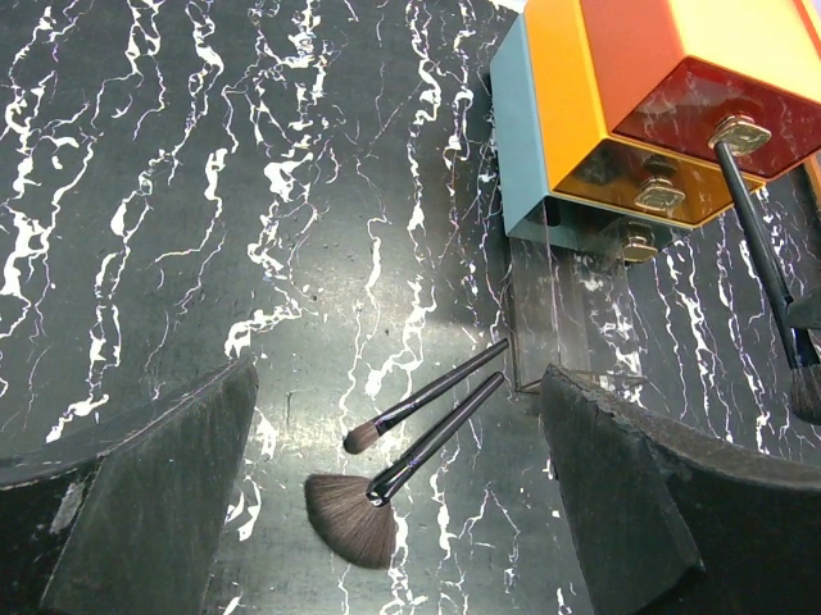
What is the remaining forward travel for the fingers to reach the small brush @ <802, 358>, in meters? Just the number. 0.072
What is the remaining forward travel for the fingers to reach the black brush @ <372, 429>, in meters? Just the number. 0.087
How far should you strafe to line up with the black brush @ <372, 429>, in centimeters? left: 1.9
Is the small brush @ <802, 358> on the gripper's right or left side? right
